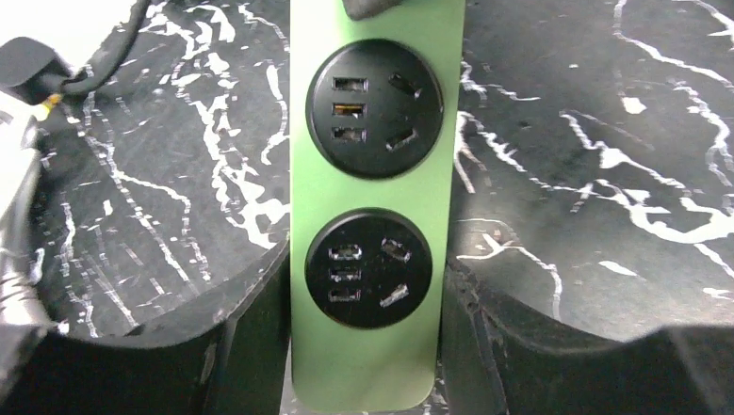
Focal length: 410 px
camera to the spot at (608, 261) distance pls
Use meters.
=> 0.140
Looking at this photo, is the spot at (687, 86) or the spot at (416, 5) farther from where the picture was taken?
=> spot at (687, 86)
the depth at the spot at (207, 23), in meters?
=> 0.223
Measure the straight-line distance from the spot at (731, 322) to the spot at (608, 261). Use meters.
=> 0.038
